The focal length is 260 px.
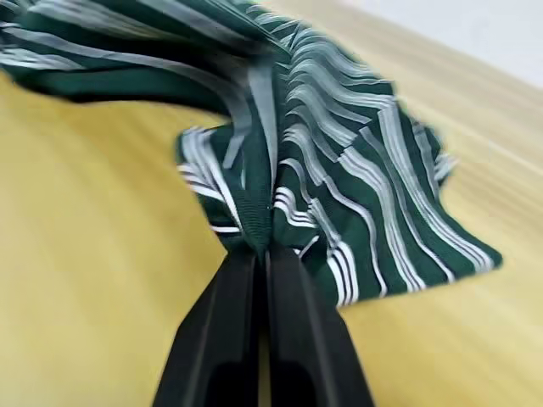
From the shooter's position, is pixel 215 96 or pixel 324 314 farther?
pixel 215 96

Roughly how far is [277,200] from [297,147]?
0.126 ft

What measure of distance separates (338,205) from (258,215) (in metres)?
0.047

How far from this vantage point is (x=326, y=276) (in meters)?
0.105

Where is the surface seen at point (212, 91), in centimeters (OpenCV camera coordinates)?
(-3.7, -7.9, 16.1)

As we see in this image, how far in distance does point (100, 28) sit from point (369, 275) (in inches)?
8.05

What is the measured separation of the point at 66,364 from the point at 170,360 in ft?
0.240

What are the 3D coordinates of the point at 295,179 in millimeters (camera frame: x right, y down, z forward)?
(11, -18, 120)

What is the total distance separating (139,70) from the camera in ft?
0.533

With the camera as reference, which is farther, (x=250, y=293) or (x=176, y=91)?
(x=176, y=91)

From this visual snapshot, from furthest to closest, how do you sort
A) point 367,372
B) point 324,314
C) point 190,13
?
point 190,13
point 367,372
point 324,314

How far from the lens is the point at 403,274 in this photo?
11.9 centimetres

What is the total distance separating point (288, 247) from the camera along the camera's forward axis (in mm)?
89

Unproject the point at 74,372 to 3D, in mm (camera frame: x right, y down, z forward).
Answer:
(-74, 58, 96)

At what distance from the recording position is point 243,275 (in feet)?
0.233

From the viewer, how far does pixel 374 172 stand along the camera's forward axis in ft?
0.477

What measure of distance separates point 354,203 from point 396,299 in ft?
0.157

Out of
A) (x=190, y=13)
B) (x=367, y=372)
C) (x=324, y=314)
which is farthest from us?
(x=190, y=13)

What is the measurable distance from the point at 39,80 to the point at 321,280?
0.687 feet

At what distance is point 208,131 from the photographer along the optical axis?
13.7 centimetres

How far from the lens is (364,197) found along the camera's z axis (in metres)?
0.134

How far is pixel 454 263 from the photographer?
0.418 feet

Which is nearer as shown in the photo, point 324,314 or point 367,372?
point 324,314
